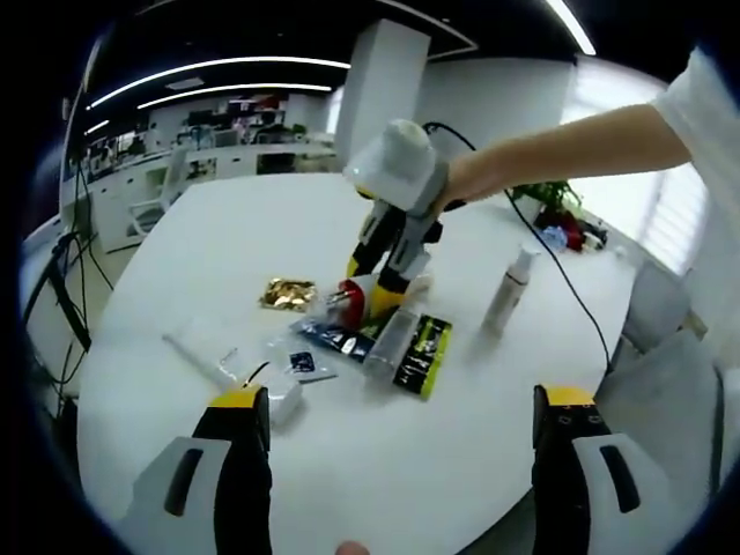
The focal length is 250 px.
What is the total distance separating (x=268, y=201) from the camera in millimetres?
579

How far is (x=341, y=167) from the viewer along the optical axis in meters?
2.626

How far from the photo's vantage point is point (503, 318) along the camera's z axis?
0.295 meters

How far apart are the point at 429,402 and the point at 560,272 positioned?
1.943 ft

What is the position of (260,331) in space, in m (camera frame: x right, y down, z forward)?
(-0.144, 0.050, 0.235)

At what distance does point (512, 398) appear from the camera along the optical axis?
222 millimetres

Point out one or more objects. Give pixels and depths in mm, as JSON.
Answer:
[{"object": "red-collared bottle", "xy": [350, 303], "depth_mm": 257}, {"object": "slim white spray bottle", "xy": [507, 289], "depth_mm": 277}, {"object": "potted plant", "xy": [544, 199], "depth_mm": 821}]

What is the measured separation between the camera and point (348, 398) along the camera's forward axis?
0.197 m

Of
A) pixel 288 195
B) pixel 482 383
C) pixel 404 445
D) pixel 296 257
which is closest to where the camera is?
pixel 404 445

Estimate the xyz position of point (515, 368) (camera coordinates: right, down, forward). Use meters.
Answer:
(0.148, 0.101, 0.260)

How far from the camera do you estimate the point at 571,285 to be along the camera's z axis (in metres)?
0.517

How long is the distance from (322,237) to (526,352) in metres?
0.395

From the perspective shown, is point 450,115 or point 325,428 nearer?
point 325,428

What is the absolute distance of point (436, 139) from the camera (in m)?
2.880

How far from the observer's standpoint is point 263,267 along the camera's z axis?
32.9 cm

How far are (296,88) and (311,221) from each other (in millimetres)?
5821

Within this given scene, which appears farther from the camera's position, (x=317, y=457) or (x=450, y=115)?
(x=450, y=115)

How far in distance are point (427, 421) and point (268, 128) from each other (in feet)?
13.219
